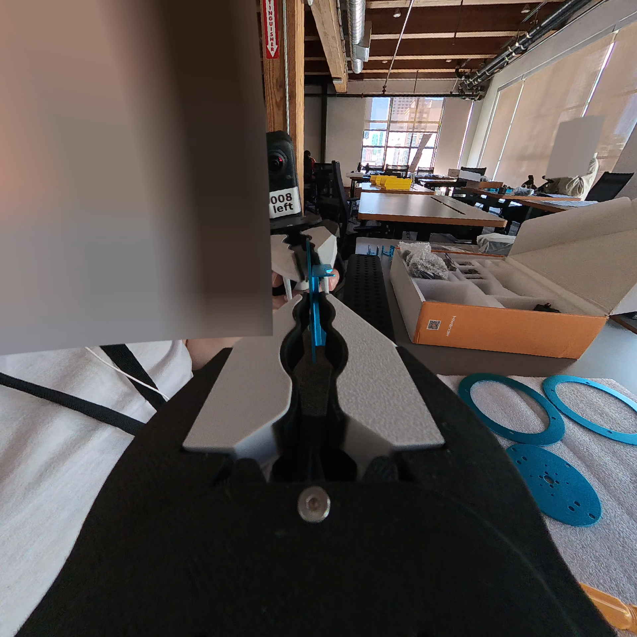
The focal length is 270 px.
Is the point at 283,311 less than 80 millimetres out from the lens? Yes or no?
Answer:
No.
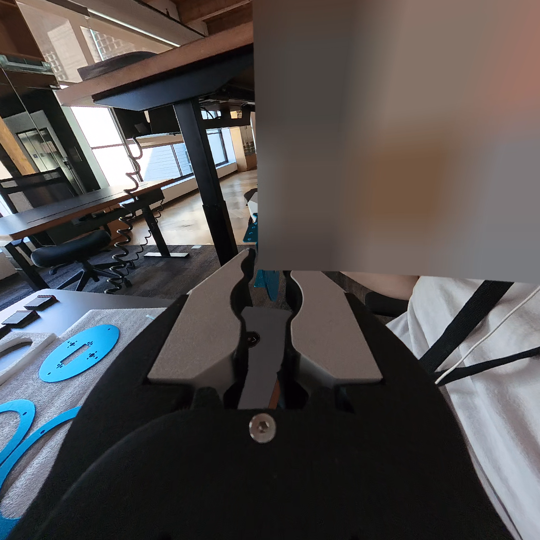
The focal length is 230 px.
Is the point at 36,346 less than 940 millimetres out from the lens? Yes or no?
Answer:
Yes.
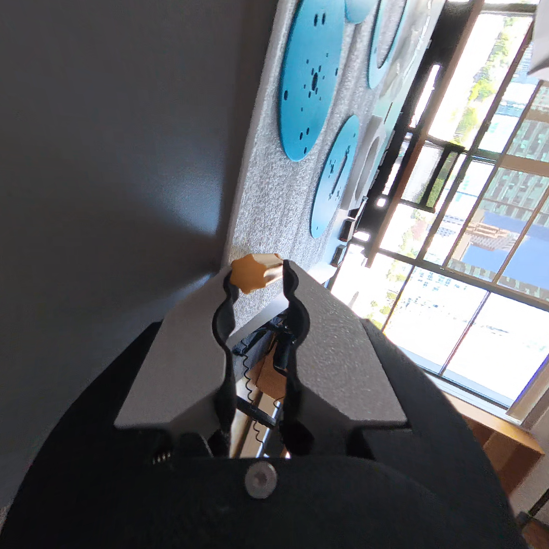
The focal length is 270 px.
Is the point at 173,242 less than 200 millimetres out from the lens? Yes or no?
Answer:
Yes.
